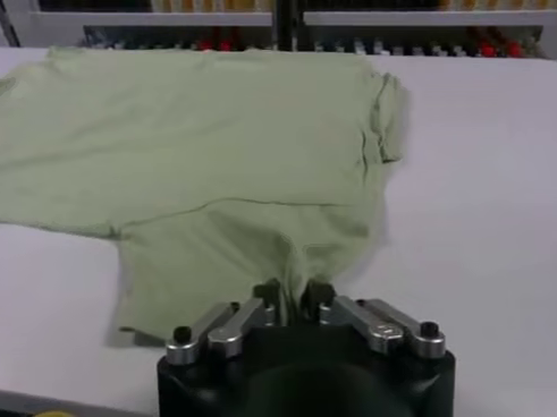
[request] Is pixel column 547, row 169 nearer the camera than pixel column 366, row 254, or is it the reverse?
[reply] pixel column 366, row 254
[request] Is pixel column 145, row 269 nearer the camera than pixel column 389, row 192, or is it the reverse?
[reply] pixel column 145, row 269
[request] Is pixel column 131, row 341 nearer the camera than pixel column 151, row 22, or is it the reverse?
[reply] pixel column 131, row 341
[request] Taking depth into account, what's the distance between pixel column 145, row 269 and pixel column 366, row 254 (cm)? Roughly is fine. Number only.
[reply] 15
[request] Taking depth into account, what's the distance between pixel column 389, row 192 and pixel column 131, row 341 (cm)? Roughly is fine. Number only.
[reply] 21
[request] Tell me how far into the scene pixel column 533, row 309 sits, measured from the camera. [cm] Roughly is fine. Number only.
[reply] 21
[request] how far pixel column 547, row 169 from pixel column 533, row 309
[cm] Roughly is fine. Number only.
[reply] 16
